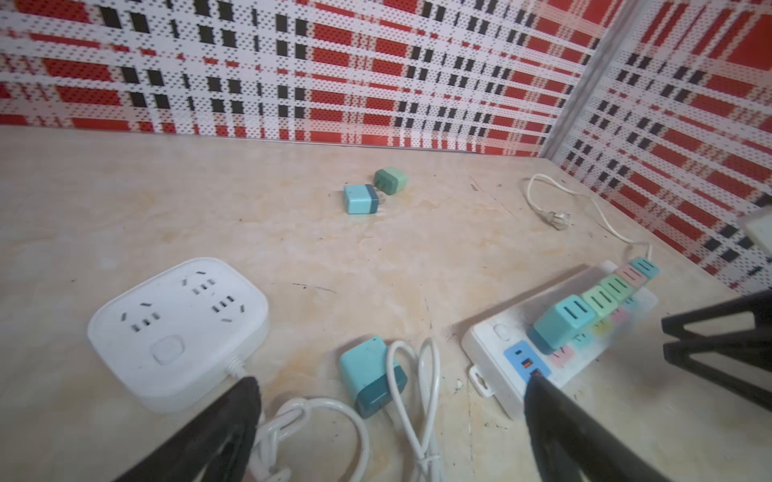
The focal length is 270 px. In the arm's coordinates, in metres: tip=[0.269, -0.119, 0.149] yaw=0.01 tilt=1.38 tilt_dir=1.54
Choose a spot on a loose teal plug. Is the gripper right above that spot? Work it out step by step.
Loose teal plug: pixel (370, 376)
Going straight down, the gripper lands: below the picture
Error right in the picture ~ 0.009 m
Error up in the picture ~ 0.063 m
Picture right, in the arm's axes = (cos(yaw), sin(yaw)) = (cos(0.01), sin(0.01)) = (1.000, 0.010)
Picture up, in the arm's axes = (-sin(yaw), cos(yaw)) = (-0.010, 1.000)
Move = error right * picture right + error up * picture up = 0.009 * (1.000, 0.010) + 0.063 * (-0.010, 1.000) = (0.008, 0.063) m
New position = tip + move = (0.269, -0.119) + (0.008, 0.063) = (0.277, -0.056) m
Distance to move = sqrt(0.008**2 + 0.063**2) = 0.064 m
Lined up (within 0.02 m)? 0.064 >= 0.02, so no
